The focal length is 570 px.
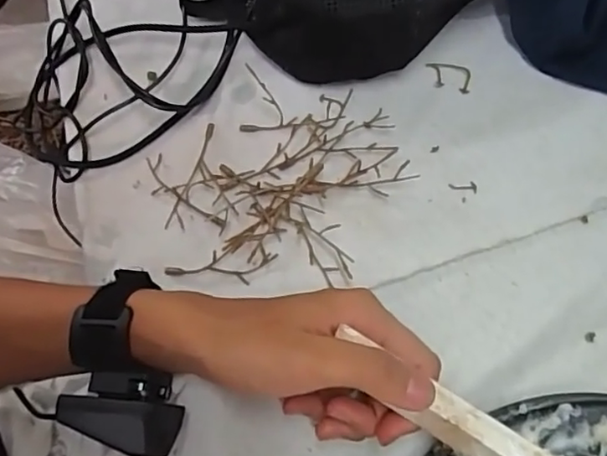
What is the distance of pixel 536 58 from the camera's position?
39.3 centimetres

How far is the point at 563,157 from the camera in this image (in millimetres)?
369

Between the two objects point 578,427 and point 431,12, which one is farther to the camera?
point 431,12

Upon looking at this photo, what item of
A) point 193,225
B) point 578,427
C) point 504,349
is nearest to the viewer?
point 578,427

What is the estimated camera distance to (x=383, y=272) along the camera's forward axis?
0.369 m

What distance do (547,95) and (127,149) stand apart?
31.2cm

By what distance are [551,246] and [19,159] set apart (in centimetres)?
59.2

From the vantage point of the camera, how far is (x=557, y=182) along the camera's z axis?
366mm

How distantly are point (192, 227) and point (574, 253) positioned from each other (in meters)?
0.256

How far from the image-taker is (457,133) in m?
0.389

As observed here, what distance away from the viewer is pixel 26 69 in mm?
765

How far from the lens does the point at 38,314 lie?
339 millimetres

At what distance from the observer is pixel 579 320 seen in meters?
0.346

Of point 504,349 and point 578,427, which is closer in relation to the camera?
point 578,427

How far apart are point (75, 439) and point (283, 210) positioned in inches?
9.66

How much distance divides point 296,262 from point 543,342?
0.160 meters

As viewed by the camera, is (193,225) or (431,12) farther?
(193,225)

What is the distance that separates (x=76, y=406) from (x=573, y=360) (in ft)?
0.949

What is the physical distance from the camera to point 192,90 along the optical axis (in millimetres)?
437

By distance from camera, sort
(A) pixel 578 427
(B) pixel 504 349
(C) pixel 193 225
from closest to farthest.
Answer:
1. (A) pixel 578 427
2. (B) pixel 504 349
3. (C) pixel 193 225

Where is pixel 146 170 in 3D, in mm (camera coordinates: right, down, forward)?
(-115, -45, 424)

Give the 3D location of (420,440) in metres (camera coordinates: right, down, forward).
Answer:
(0.068, 0.118, 0.337)

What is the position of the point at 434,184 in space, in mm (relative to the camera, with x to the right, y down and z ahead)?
(90, -31, 378)
